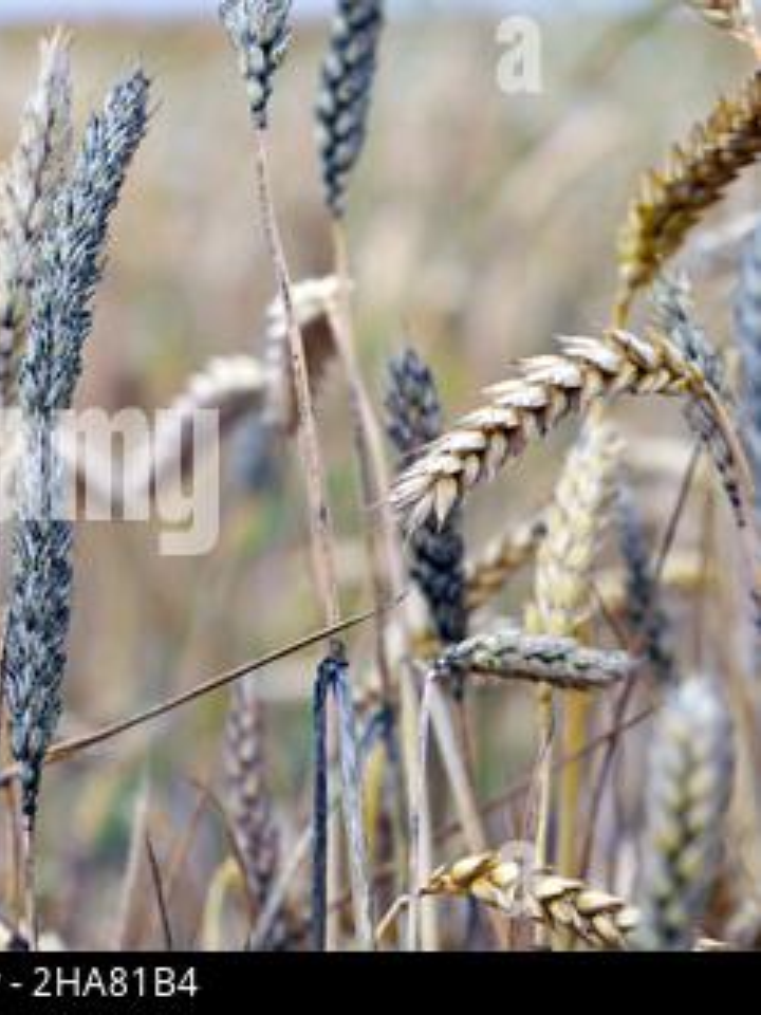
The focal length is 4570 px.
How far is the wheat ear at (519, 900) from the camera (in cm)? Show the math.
Edge pixels: (437, 869), (635, 930)
Physical size ≈ 4.3 cm
Apparent size = √((635 − 437)² + (930 − 869)²) = 207 px
Depth = focal length × physical size / apparent size = 4570 × 4.3 / 207 = 94.9 cm
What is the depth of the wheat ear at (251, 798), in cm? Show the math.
Edge pixels: (235, 687), (270, 947)
Physical size ≈ 6.3 cm
Apparent size = √((270 − 235)² + (947 − 687)²) = 262 px
Depth = focal length × physical size / apparent size = 4570 × 6.3 / 262 = 109.9 cm
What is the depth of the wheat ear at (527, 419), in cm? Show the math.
Edge pixels: (383, 503), (680, 351)
Physical size ≈ 6.9 cm
Apparent size = √((680 − 383)² + (503 − 351)²) = 334 px
Depth = focal length × physical size / apparent size = 4570 × 6.9 / 334 = 94.4 cm
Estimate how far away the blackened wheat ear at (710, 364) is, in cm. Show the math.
Edge pixels: (659, 280), (760, 518)
Physical size ≈ 5.6 cm
Apparent size = √((760 − 659)² + (518 − 280)²) = 259 px
Depth = focal length × physical size / apparent size = 4570 × 5.6 / 259 = 98.8 cm
